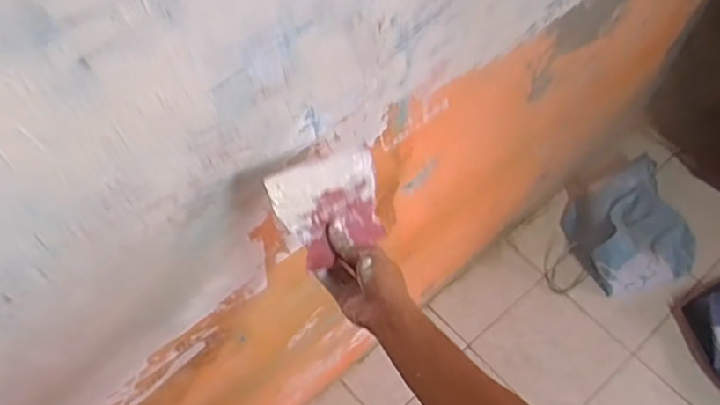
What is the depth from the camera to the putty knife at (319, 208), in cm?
60.0
